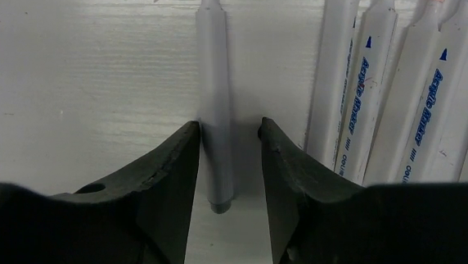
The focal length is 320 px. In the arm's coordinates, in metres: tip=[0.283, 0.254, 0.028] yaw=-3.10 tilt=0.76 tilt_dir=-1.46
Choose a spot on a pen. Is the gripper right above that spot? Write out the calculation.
Pen: pixel (211, 23)
Where the gripper would land: (230, 128)
Error right in the image ≈ -0.006 m
Error up in the image ≈ 0.047 m
Image right, in the arm's axes = (cos(yaw), sin(yaw)) = (cos(-3.10), sin(-3.10)) = (-0.999, -0.042)
Image up, in the arm's axes = (-sin(yaw), cos(yaw)) = (0.042, -0.999)
Move = error right * image right + error up * image up = -0.006 * (-0.999, -0.042) + 0.047 * (0.042, -0.999) = (0.008, -0.047) m
Goal = tip + move = (0.283, 0.254) + (0.008, -0.047) = (0.291, 0.207) m
Length of the move = sqrt(0.008^2 + (-0.047)^2) = 0.048 m
Lined up (within 0.02 m)? 0.048 >= 0.02, so no
